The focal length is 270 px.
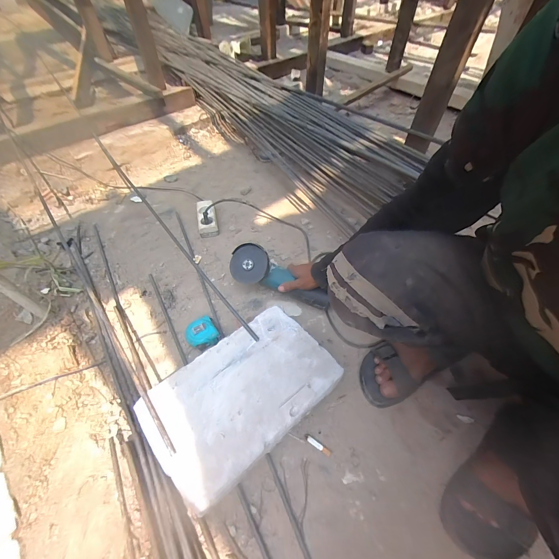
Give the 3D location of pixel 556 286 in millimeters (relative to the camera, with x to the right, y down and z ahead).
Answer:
(239, 6, 233)

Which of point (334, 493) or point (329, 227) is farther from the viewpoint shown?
point (329, 227)

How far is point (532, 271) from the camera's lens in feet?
0.821

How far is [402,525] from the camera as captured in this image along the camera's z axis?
0.434m

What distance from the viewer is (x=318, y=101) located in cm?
110.0

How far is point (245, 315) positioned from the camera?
0.688 m

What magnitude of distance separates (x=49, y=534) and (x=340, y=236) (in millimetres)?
861

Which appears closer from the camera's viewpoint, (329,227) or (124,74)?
(329,227)

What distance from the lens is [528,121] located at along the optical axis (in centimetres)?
20.2

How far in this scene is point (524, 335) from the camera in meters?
0.305

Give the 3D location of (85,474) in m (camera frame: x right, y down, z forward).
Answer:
(-0.331, 0.332, 0.459)

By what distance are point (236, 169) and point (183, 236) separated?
405mm

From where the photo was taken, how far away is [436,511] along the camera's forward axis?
44.2 cm

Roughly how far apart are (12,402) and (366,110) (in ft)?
5.748

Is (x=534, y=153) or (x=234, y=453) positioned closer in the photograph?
(x=534, y=153)

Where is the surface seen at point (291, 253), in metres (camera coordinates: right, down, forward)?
(0.037, -0.078, 0.804)

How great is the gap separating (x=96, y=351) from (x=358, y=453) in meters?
0.607

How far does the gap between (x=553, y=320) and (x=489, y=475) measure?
0.358m

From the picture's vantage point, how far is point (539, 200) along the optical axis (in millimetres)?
211

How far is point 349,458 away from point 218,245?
0.641 meters

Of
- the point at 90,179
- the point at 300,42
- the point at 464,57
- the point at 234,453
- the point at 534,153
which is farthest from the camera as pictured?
the point at 300,42

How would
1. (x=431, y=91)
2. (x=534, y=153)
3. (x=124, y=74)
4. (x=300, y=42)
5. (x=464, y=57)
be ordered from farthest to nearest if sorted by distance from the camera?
(x=300, y=42)
(x=124, y=74)
(x=431, y=91)
(x=464, y=57)
(x=534, y=153)

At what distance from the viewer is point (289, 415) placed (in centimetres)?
44.7
